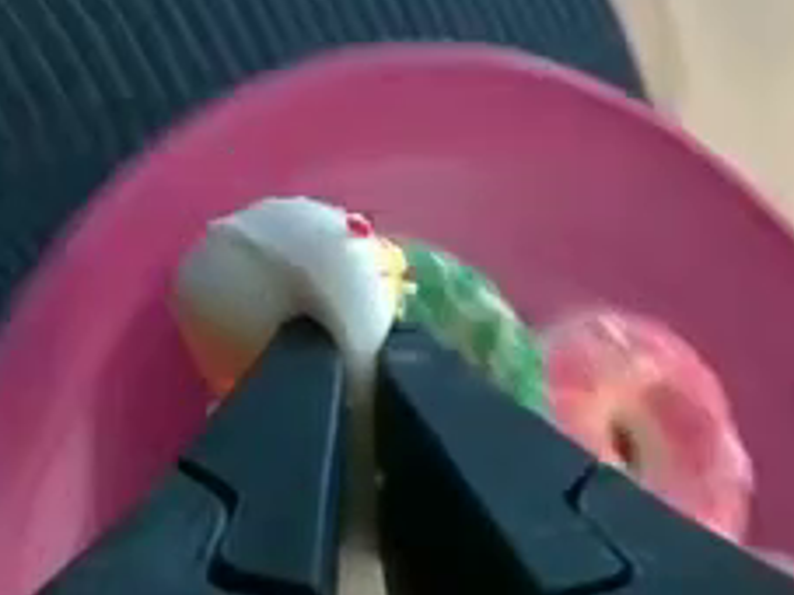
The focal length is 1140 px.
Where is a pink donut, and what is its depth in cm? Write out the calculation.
Position in the image: (634, 393)
Endpoints: (546, 334), (749, 470)
Size in pixels = √((749 − 546)² + (470 − 334)²) = 244 px
Physical size ≈ 4.0 cm
Depth = focal length × physical size / size in pixels = 1140 × 4.0 / 244 = 18.7 cm
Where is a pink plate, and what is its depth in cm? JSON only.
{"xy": [501, 162], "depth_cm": 18.7}
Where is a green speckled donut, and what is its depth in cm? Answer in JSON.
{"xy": [480, 309], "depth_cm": 15.5}
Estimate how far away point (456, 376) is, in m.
0.091
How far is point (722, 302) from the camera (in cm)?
20.2
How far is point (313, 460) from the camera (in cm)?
7.5
